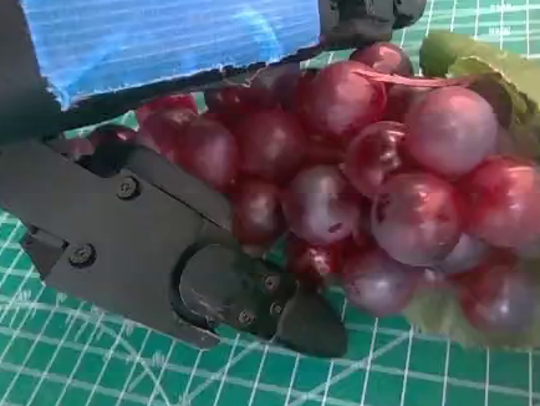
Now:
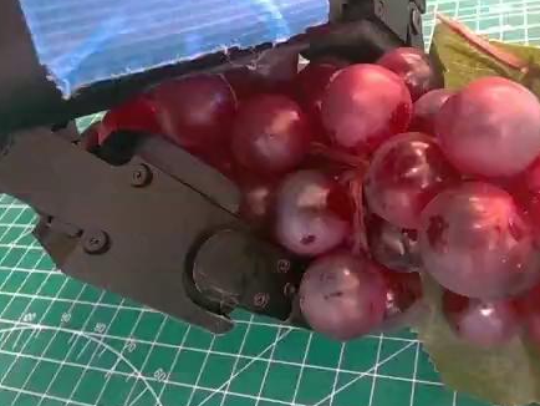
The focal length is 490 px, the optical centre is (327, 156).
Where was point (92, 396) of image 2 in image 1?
[92, 377]
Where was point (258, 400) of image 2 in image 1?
[255, 386]
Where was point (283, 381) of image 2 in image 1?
[279, 369]
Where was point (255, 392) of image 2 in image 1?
[253, 379]
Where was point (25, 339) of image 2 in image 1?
[22, 316]
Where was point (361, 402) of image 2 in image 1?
[355, 394]
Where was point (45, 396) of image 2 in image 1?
[45, 376]
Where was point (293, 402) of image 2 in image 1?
[289, 389]
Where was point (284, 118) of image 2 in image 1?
moved
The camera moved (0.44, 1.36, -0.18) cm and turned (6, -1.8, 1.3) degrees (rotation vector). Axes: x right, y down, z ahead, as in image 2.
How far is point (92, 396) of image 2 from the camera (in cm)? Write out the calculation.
Same point in image 1: (92, 377)
Lens distortion: small
With the camera's turn undone = (92, 377) rotated by (-6, 1.8, -1.3) degrees = (104, 444)
Parallax in y = 444 - 396 = 48 px
Pixels from centre = 444 - 156 = 288 px
Depth = (focal length × move down - pixels from centre × move ahead) / parallax = (490 × 1.36 - 288 × (-0.18)) / 48 = (666.4 - (-51.84)) / 48 = 718.24 / 48 = 15.0 cm
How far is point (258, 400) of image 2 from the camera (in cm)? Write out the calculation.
Same point in image 1: (255, 386)
Lens distortion: small
With the camera's turn undone = (255, 386) rotated by (-6, 1.8, -1.3) degrees = (273, 453)
Parallax in y = 453 - 400 = 53 px
Pixels from centre = 453 - 156 = 297 px
Depth = (focal length × move down - pixels from centre × move ahead) / parallax = (490 × 1.36 - 297 × (-0.18)) / 53 = (666.4 - (-53.46)) / 53 = 719.86 / 53 = 13.6 cm
